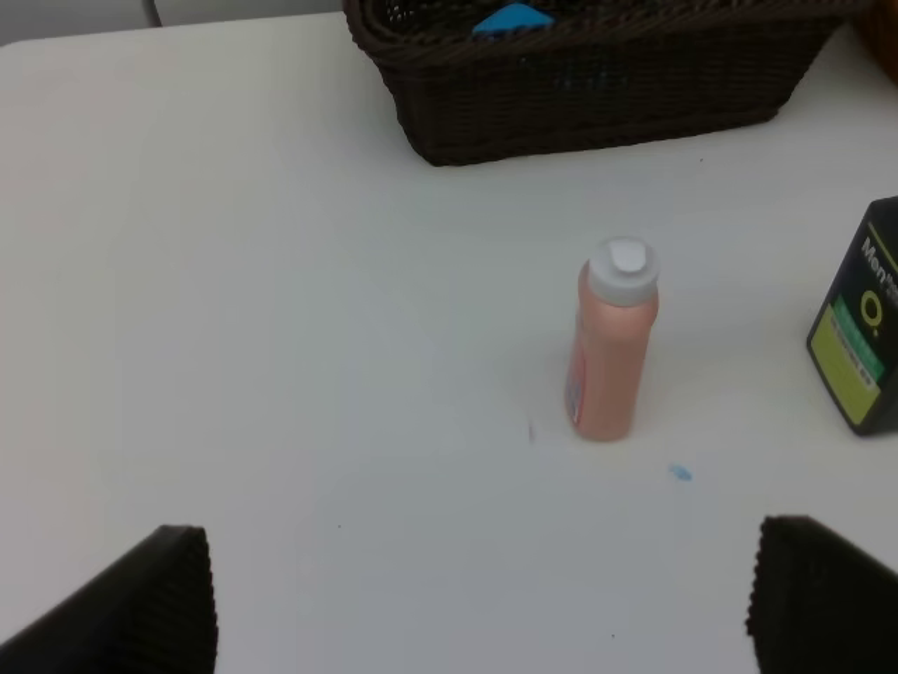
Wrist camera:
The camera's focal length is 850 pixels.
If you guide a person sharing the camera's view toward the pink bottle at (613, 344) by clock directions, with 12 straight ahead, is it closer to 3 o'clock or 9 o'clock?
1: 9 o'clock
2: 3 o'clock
2

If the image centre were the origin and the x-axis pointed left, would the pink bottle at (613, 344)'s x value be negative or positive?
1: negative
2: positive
1

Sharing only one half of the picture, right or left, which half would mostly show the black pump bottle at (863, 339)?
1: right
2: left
1

